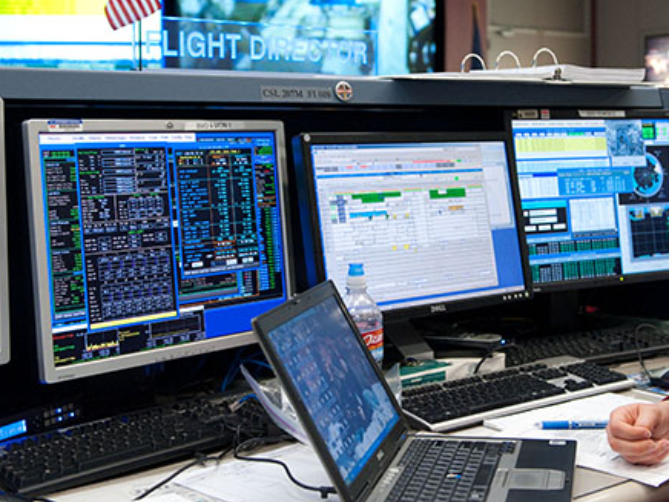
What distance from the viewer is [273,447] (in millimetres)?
1409

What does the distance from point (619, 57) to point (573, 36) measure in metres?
0.45

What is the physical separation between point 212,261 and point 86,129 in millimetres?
286

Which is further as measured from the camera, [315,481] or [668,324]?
[668,324]

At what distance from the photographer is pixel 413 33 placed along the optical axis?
577 centimetres

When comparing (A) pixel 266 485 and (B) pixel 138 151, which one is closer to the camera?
(A) pixel 266 485

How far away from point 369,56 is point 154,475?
4.95ft

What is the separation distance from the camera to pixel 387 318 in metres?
1.70

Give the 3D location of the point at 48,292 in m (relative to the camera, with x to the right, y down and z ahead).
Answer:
(-0.40, 0.06, 1.39)

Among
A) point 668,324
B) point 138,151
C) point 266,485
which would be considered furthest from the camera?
point 668,324

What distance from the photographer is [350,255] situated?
1.68 meters

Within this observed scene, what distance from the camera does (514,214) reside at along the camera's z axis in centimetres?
187

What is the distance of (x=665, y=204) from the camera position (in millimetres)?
2055

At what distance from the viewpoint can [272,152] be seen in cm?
166

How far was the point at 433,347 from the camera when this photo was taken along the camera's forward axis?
1.82 m

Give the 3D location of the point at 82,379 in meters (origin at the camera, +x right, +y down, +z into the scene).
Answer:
(-0.41, 0.21, 1.59)

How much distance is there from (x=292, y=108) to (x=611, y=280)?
30.3 inches

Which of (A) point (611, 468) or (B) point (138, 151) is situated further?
(B) point (138, 151)

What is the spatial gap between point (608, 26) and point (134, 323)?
24.9 ft

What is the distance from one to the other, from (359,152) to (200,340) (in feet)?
1.44

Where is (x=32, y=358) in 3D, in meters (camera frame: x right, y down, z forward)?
(-0.47, 0.17, 1.53)

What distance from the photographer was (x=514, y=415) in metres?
1.48

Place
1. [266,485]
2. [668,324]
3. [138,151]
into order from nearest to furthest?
[266,485]
[138,151]
[668,324]
